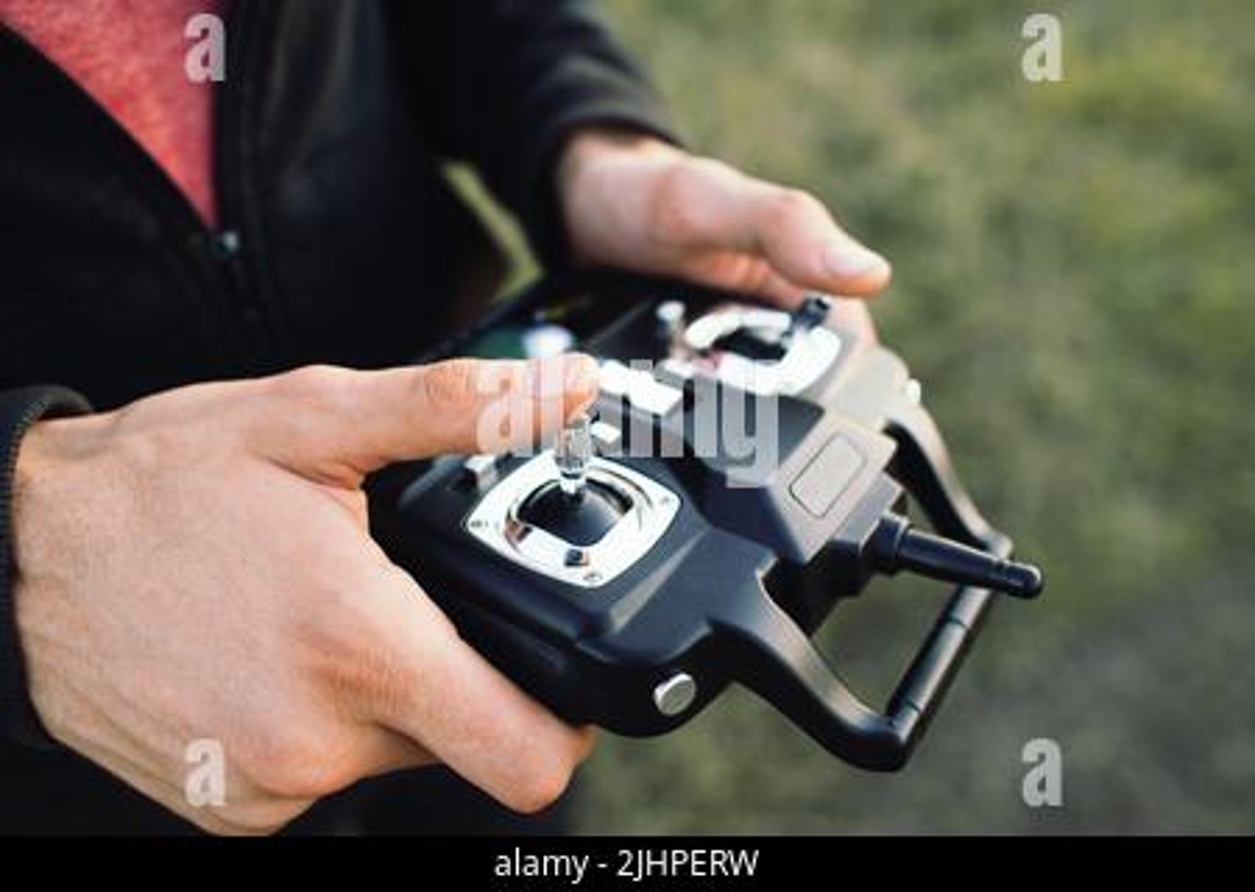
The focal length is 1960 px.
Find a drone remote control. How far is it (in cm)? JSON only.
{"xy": [701, 519], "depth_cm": 46.4}
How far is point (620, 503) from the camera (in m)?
0.469
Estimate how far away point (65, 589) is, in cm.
43.8
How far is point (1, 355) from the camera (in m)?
0.492
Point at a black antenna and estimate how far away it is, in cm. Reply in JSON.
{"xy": [949, 561], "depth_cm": 47.4}
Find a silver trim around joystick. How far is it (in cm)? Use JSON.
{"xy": [559, 550], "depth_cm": 45.4}
